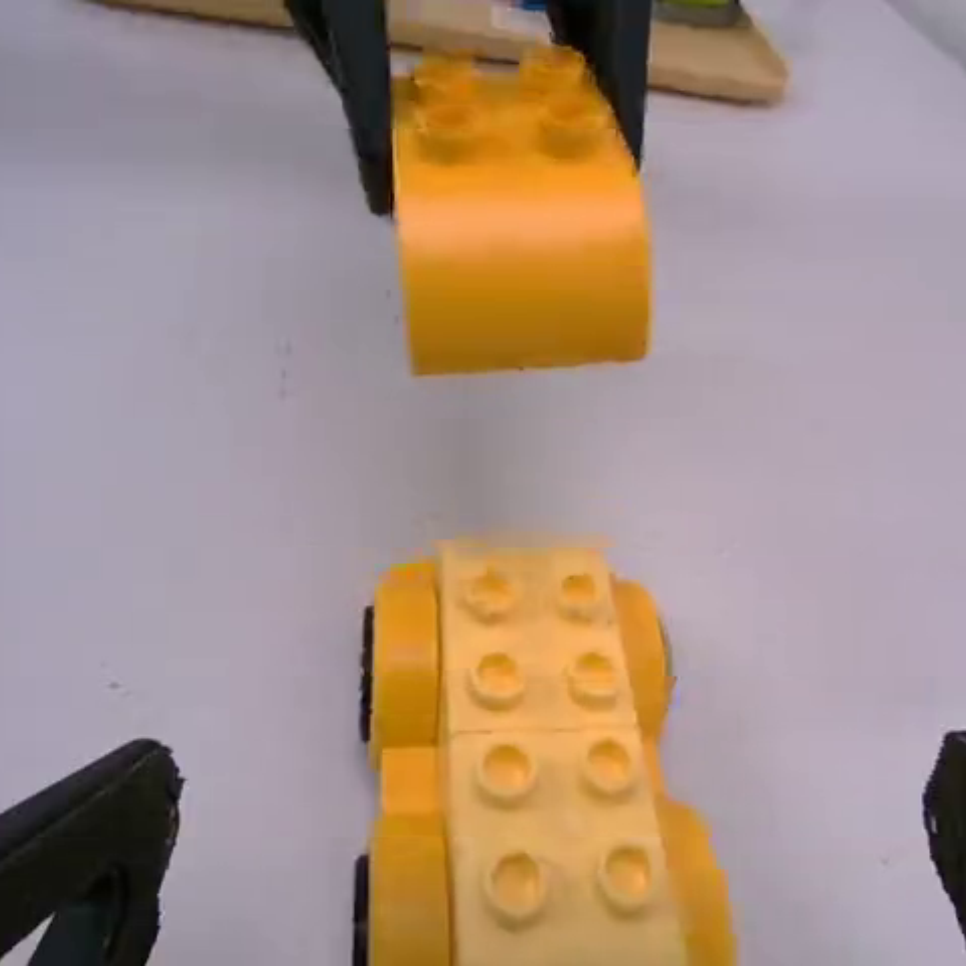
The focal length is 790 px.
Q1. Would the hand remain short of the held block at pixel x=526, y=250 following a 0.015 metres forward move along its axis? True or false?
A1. true

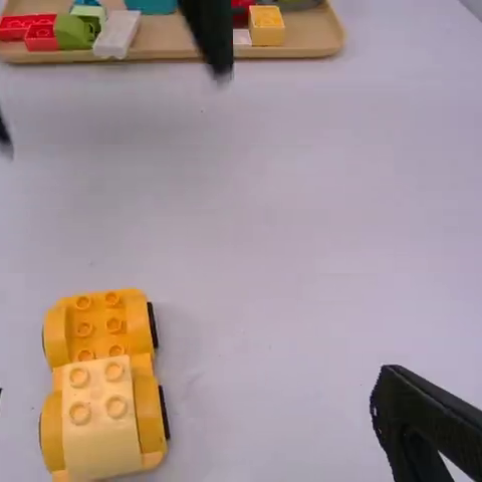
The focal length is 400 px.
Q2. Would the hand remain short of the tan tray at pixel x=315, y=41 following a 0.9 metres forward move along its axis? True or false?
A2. false

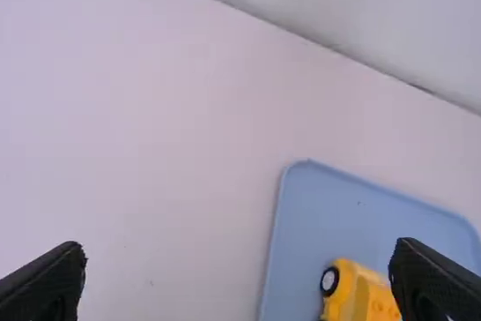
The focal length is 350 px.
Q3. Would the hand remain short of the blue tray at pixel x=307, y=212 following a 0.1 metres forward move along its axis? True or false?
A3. true

